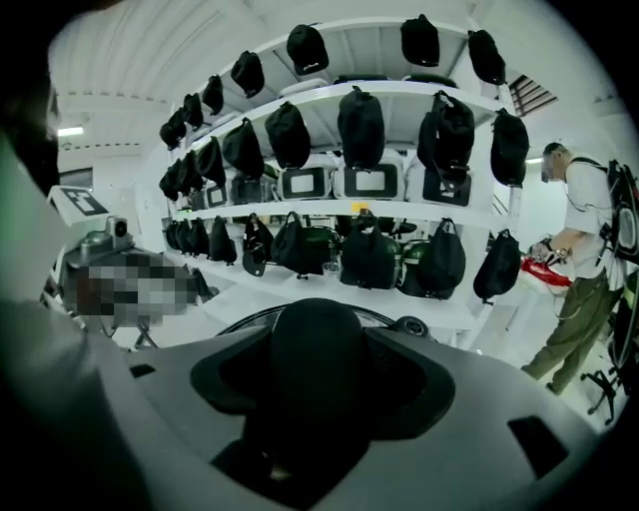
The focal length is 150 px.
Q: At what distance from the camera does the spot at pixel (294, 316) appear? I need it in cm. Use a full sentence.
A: Relative to the camera, the spot at pixel (294, 316) sits at a depth of 10.7 centimeters.
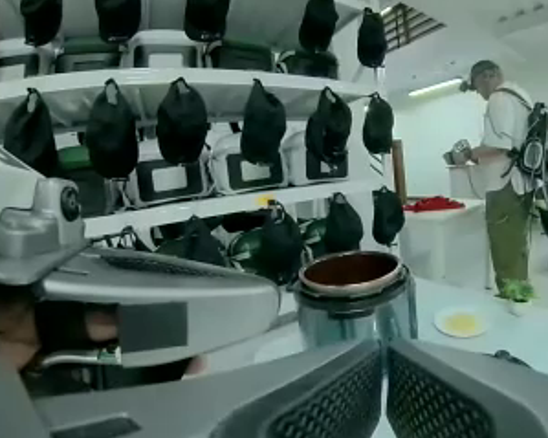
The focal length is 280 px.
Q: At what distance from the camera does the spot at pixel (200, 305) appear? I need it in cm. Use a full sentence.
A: Relative to the camera, the spot at pixel (200, 305) sits at a depth of 11.7 centimeters.
